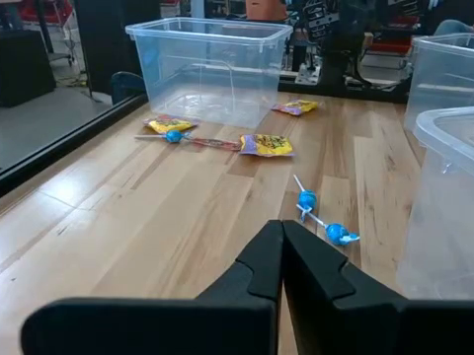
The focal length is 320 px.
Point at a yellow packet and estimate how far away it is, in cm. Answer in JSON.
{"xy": [259, 144], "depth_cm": 48.2}
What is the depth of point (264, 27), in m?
0.592
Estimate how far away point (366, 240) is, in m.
0.325
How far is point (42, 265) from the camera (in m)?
0.287
